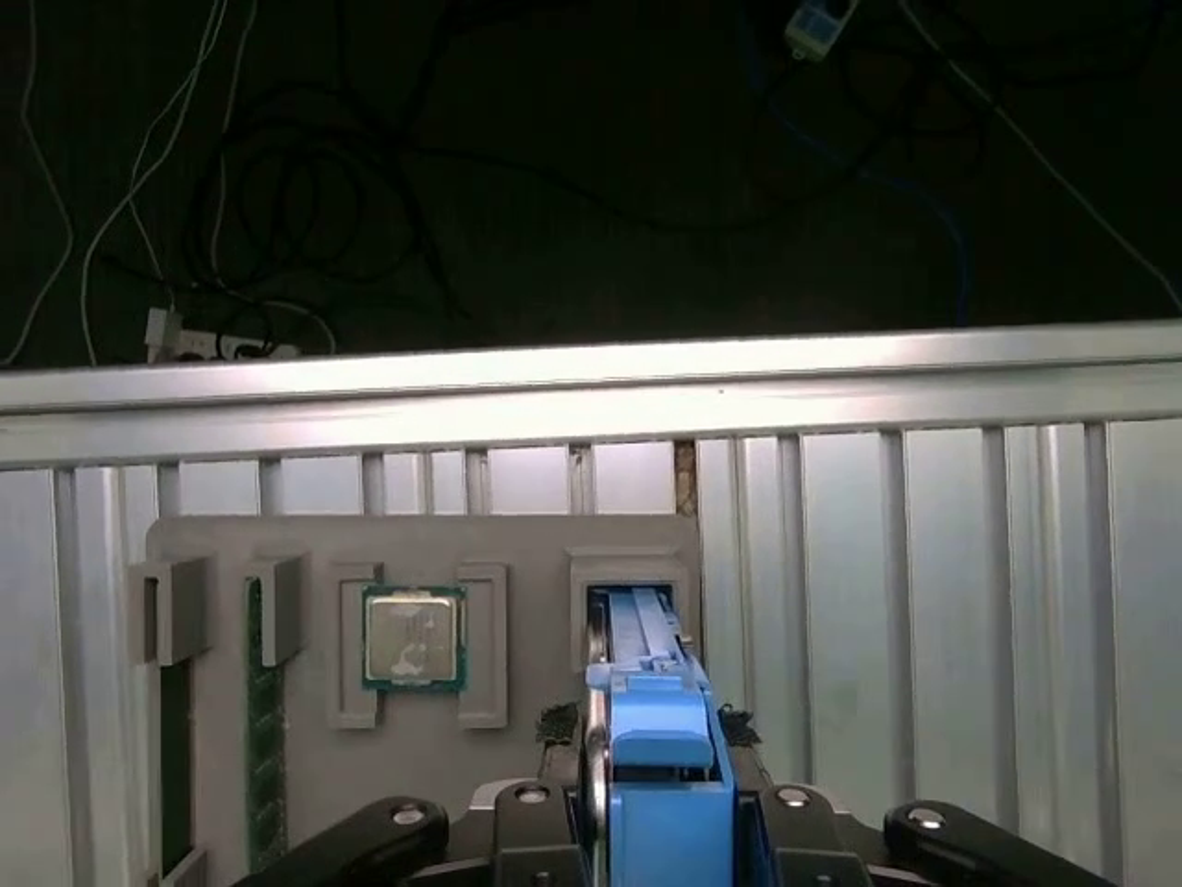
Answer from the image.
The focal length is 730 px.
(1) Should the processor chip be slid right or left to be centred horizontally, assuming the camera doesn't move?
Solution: Right.
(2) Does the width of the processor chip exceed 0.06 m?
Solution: No.
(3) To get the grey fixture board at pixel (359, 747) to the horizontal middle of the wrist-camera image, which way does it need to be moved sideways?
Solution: Right.
